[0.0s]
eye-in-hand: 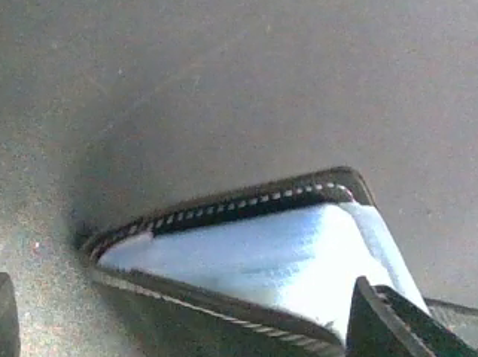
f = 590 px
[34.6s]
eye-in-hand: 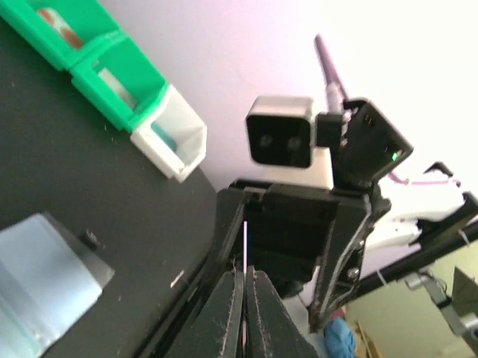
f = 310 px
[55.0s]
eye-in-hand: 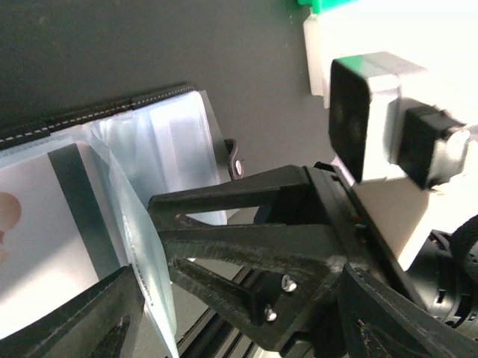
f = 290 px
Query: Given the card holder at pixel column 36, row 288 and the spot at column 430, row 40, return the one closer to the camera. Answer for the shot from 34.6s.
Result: The card holder at pixel column 36, row 288
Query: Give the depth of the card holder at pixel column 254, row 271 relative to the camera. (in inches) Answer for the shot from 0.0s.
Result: 5 inches
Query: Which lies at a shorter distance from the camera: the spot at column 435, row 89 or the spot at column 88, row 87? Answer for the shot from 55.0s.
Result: The spot at column 435, row 89
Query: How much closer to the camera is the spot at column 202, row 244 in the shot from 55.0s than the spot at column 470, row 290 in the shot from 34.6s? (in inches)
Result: 25 inches
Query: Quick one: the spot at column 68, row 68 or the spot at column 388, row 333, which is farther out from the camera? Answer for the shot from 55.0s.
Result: The spot at column 68, row 68
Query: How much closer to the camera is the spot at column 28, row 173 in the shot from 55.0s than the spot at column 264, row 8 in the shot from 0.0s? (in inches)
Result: 4 inches
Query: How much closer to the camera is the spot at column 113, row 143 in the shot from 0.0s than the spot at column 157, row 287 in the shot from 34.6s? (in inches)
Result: 9 inches
